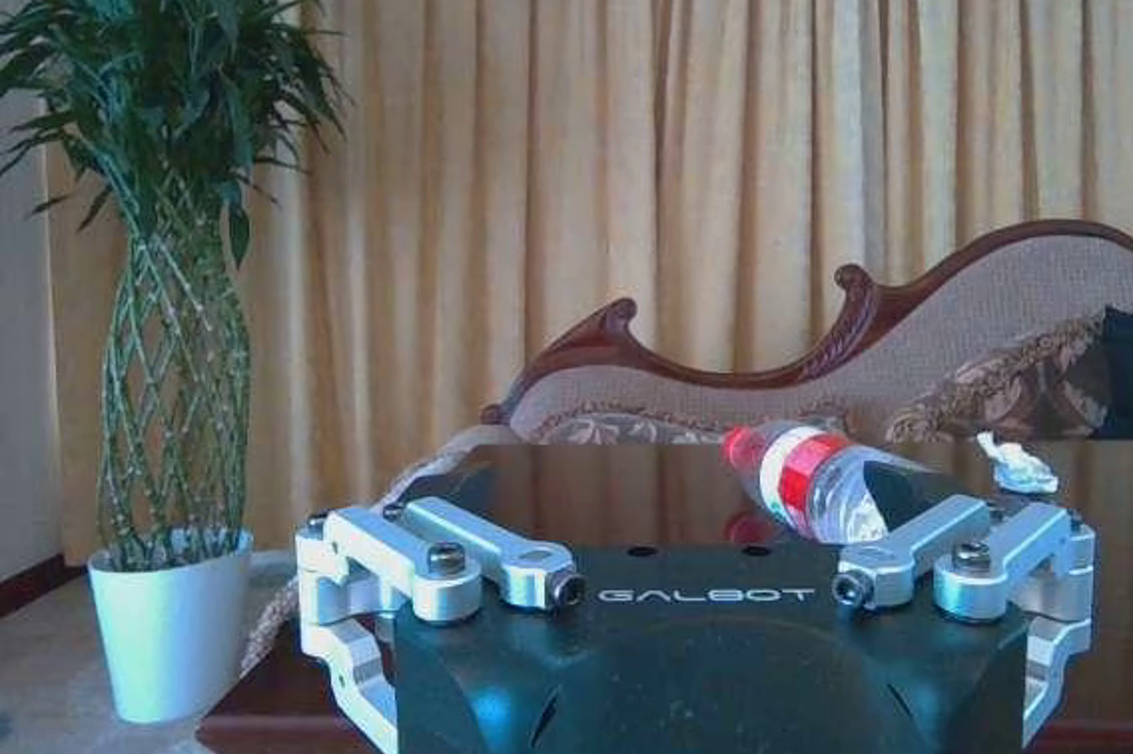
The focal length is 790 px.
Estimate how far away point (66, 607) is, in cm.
216.7
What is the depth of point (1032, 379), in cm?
161.8
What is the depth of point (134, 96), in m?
1.583
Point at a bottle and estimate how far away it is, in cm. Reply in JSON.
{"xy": [814, 479], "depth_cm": 45.1}
